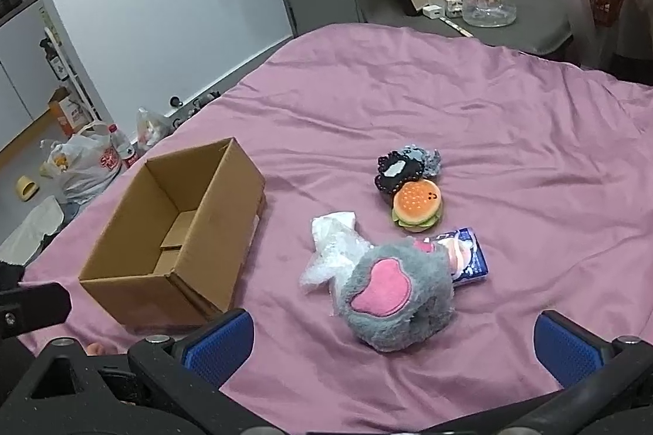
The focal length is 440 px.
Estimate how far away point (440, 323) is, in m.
0.351
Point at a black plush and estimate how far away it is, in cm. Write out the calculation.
Pixel: (391, 186)
Opposite edges: (375, 183), (414, 159)
Apparent span = √((414 - 375)² + (183 - 159)²) = 46 px
Actual span ≈ 4.9 cm
Distance = focal length × actual span / apparent span = 440 × 4.9 / 46 = 46.9 cm
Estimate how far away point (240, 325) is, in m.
0.117
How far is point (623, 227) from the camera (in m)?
0.412
